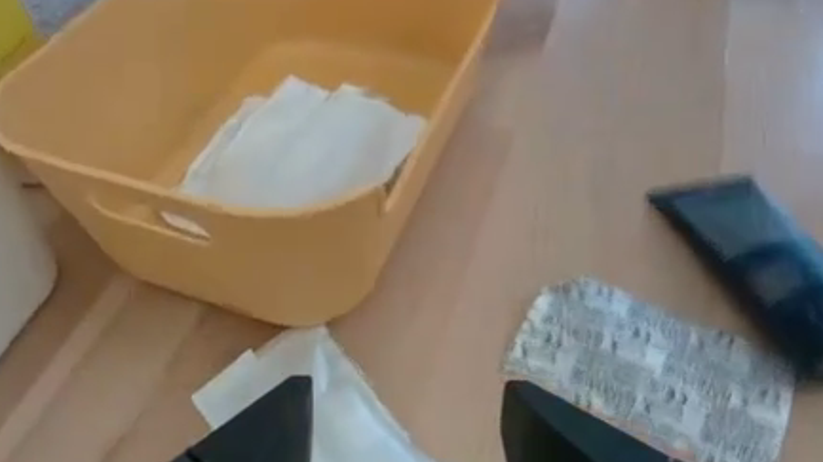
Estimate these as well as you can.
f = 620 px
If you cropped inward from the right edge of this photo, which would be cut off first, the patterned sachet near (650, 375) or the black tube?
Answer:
The black tube
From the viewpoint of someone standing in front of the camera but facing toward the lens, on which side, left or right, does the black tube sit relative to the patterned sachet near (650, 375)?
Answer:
Left
